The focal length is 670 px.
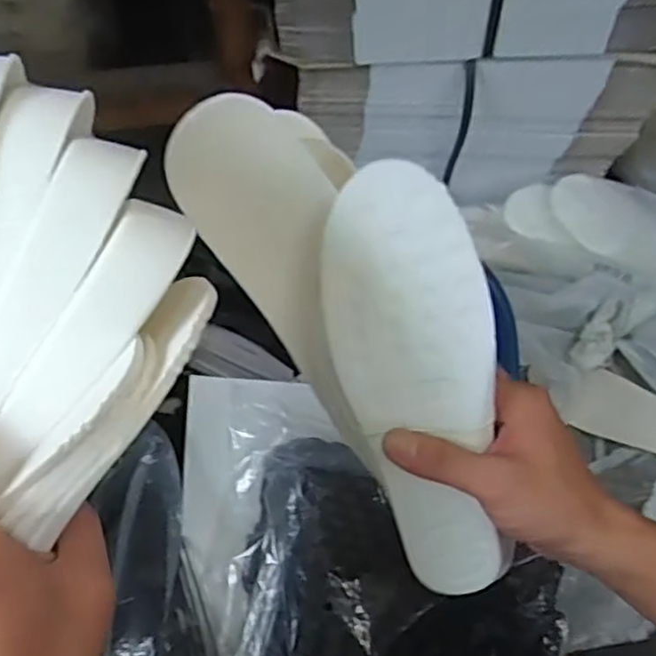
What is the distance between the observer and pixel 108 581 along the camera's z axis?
0.249 metres

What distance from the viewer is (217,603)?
1.751 feet

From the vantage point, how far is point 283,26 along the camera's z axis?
0.661 metres

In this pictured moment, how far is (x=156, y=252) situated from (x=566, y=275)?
2.136 feet

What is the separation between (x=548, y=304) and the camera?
756 mm

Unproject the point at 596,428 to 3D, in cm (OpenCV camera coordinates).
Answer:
(31.4, 12.1, 78.3)

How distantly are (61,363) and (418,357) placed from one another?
179 mm

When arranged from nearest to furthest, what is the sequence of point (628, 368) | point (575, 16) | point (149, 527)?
point (149, 527), point (575, 16), point (628, 368)

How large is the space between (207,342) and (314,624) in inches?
15.10

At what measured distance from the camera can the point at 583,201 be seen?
0.807 metres

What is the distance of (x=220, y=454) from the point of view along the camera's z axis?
0.594 metres

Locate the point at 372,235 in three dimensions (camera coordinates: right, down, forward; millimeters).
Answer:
(21, -41, 333)

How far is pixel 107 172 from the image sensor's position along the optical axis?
0.808 feet

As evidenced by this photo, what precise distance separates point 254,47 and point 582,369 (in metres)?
0.482

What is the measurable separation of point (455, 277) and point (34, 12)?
74.9 centimetres

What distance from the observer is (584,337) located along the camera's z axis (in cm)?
80.7

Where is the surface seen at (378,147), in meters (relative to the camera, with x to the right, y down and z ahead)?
(0.054, -0.190, 0.787)

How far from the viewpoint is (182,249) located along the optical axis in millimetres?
242

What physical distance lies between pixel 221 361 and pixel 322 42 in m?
0.332

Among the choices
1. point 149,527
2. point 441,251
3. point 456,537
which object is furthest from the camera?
point 149,527

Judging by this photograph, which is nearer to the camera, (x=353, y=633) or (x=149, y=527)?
(x=353, y=633)

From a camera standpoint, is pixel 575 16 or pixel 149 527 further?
pixel 575 16
